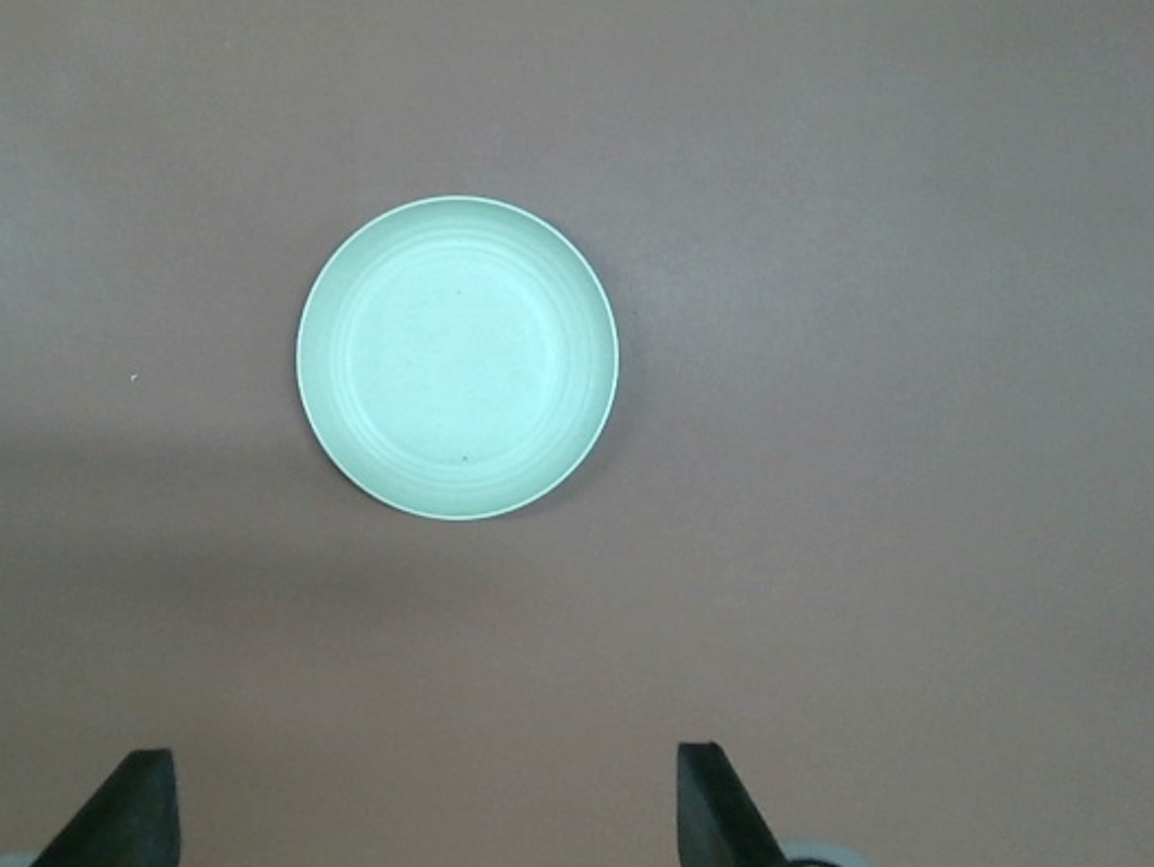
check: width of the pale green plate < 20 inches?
Yes.
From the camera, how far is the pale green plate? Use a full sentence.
The pale green plate is at a depth of 24.2 inches.
